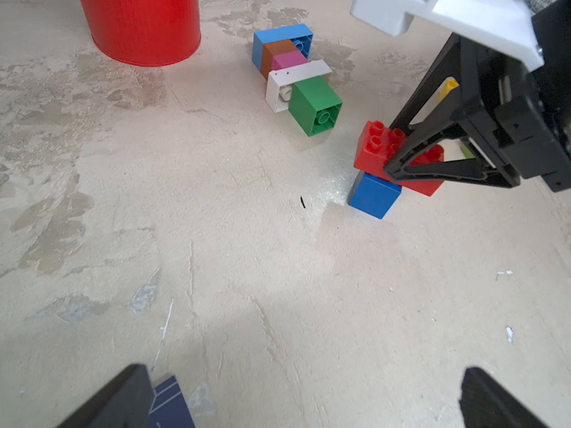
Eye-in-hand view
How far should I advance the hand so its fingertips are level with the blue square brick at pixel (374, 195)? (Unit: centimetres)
17.1

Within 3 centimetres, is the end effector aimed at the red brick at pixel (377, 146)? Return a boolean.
False

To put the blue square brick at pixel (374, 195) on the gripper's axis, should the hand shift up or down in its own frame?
down

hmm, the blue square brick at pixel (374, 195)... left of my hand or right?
right

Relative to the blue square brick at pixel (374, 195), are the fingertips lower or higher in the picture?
Lower

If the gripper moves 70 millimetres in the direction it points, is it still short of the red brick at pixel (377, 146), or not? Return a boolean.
True

